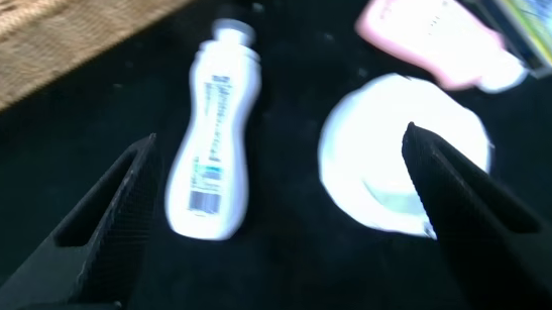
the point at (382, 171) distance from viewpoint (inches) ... 8
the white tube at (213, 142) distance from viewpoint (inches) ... 8
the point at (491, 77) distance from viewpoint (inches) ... 9
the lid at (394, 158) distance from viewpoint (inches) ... 8
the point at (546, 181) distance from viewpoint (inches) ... 10
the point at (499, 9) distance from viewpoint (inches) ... 10
